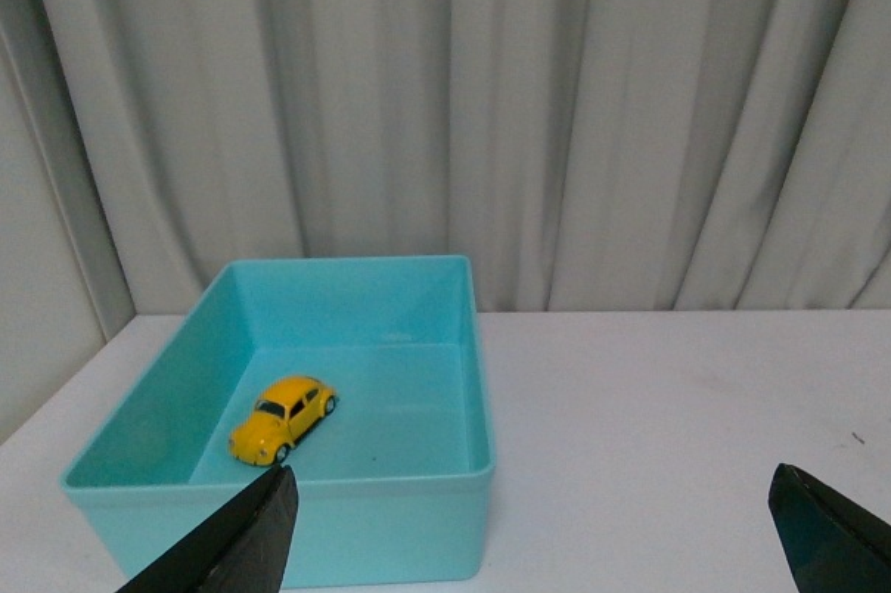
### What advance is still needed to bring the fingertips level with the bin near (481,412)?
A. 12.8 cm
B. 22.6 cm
B

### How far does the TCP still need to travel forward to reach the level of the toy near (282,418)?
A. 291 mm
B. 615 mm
A

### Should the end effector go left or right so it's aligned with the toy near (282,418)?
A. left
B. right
A

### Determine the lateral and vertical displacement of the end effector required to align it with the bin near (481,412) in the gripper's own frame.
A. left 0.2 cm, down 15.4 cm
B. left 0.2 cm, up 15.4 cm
A

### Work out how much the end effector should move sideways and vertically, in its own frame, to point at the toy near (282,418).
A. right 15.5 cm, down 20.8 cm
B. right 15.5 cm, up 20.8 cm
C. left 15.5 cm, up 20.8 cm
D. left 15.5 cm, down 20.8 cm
D

